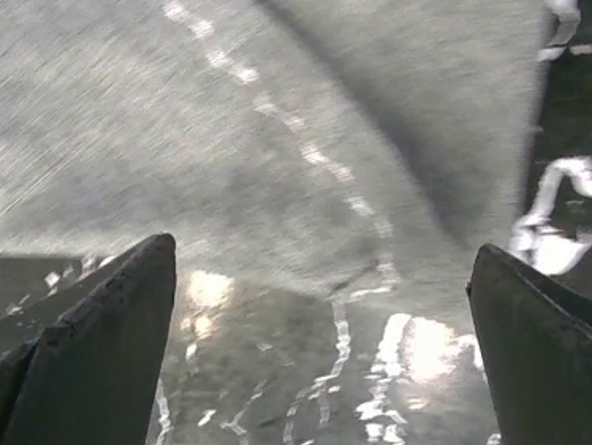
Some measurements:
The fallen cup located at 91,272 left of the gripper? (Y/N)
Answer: This image doesn't seem to have a fallen cup in it.
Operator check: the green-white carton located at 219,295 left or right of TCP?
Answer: I'd need a view that shows the green-white carton, and this one doesn't.
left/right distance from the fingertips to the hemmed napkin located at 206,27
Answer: Maybe 39 millimeters left.
